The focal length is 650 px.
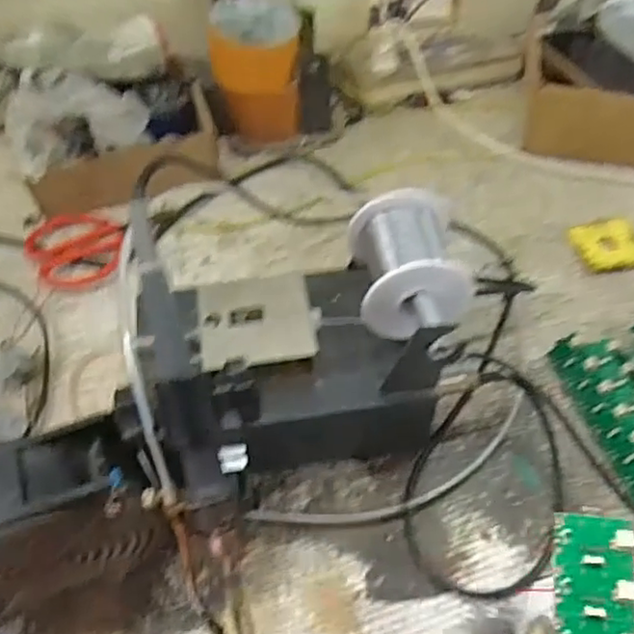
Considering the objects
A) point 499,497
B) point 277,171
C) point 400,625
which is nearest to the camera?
point 400,625

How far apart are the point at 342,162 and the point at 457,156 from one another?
0.109m

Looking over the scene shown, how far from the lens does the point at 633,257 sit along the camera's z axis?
20.97 inches

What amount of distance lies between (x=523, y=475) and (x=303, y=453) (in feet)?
0.481

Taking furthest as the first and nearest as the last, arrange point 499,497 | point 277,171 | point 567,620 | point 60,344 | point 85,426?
point 277,171 → point 60,344 → point 499,497 → point 85,426 → point 567,620

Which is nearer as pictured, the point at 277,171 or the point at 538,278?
the point at 538,278

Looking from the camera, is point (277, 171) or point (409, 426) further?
point (277, 171)

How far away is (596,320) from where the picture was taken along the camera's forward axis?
50.8cm

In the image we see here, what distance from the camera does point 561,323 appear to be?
1.657 ft

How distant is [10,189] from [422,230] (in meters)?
0.442

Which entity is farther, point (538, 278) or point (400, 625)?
point (538, 278)

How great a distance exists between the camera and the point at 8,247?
58.3cm

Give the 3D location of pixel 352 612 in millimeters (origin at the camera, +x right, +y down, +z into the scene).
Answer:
(21, 173, 375)

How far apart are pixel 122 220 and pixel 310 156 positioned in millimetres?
184

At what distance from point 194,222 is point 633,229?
0.378m

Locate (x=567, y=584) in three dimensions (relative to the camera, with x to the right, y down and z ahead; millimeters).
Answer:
(104, 110, 264)

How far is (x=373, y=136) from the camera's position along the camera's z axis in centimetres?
64.0

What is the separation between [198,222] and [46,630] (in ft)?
1.098

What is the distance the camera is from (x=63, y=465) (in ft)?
1.049

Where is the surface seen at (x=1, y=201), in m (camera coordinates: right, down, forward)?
(-0.305, -0.111, 0.634)

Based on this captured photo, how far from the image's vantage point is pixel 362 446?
0.439m

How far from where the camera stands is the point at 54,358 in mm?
479

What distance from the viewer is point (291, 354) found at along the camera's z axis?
0.377 metres
